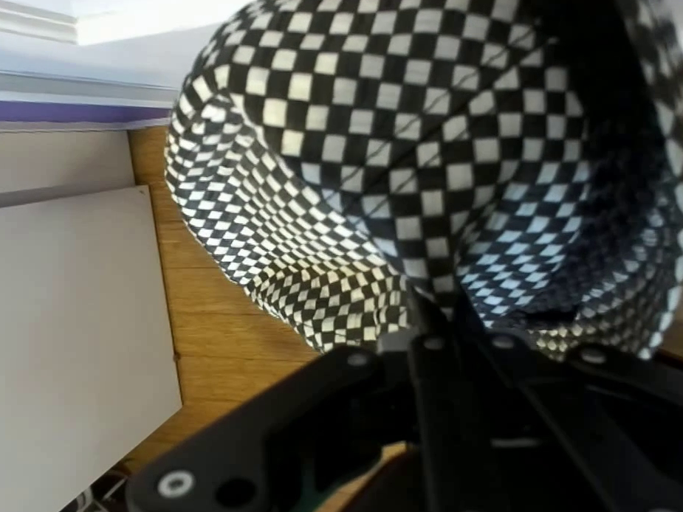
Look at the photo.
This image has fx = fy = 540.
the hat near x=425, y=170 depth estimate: 128 mm
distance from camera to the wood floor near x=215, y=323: 1585 mm
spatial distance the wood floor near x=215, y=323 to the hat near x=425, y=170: 1524 mm
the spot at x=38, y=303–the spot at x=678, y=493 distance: 1280 mm
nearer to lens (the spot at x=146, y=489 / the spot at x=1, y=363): the spot at x=146, y=489
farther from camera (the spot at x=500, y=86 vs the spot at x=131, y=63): the spot at x=131, y=63
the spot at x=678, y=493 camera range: 74 mm
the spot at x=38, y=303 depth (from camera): 1150 mm
